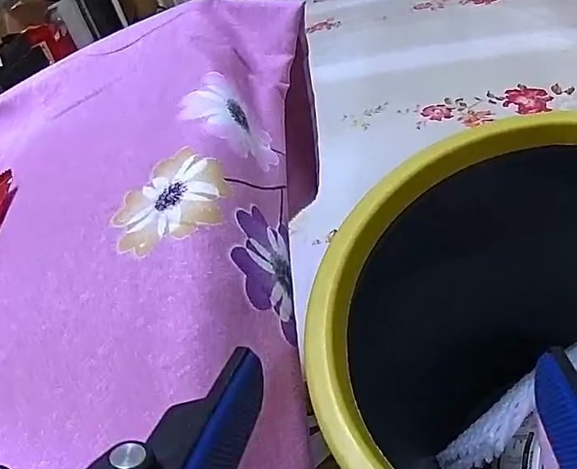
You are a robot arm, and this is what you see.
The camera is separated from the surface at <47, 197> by 11 in.
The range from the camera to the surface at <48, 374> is 7 in.
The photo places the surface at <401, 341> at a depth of 10 in.
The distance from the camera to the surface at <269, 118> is 13 in.
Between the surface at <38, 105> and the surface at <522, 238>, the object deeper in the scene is the surface at <38, 105>.
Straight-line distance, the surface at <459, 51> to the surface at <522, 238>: 46 in.
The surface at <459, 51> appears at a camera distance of 50 in.
